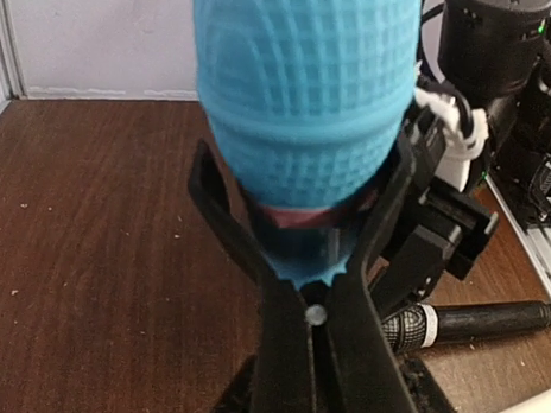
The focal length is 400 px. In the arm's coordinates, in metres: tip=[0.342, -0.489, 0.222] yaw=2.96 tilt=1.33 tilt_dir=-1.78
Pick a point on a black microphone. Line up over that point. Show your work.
Black microphone: at (485, 321)
Where the gripper would land: (333, 376)
Error right in the image ≈ 0.158 m
Error up in the image ≈ 0.126 m
Image right, in the arm's axes = (cos(yaw), sin(yaw)) = (cos(2.96), sin(2.96)) = (-0.984, 0.181)
Image up, in the arm's axes = (-sin(yaw), cos(yaw)) = (-0.181, -0.984)
Move = error right * image right + error up * image up = 0.158 * (-0.984, 0.181) + 0.126 * (-0.181, -0.984) = (-0.178, -0.095) m
Goal = tip + move = (0.342, -0.489) + (-0.178, -0.095) = (0.164, -0.584) m
Distance to move = sqrt((-0.178)^2 + (-0.095)^2) = 0.202 m
Lined up to begin with (within 0.02 m)? 0.202 >= 0.02, so no
